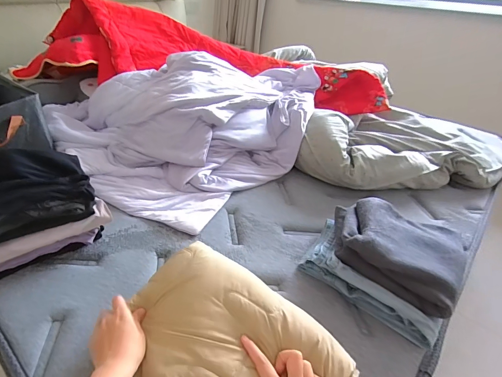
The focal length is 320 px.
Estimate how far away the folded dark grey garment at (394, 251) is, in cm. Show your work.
Edge pixels: (334, 228), (464, 284)
True size: about 28.4 cm
Size in the image = sqrt((464 - 334)^2 + (284 - 228)^2) = 142 px
Distance from the camera = focal length * true size / size in the image = 320 * 28.4 / 142 = 64.0 cm
